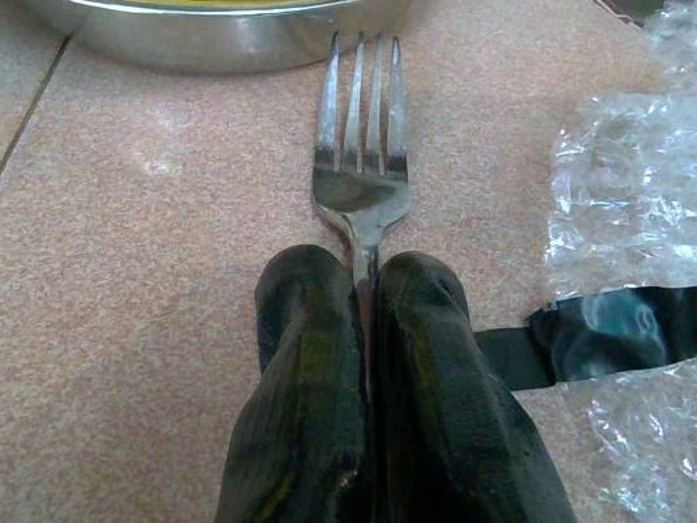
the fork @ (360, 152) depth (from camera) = 132 mm
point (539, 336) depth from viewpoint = 105 mm
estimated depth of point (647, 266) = 104 mm
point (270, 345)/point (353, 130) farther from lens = Point (353, 130)
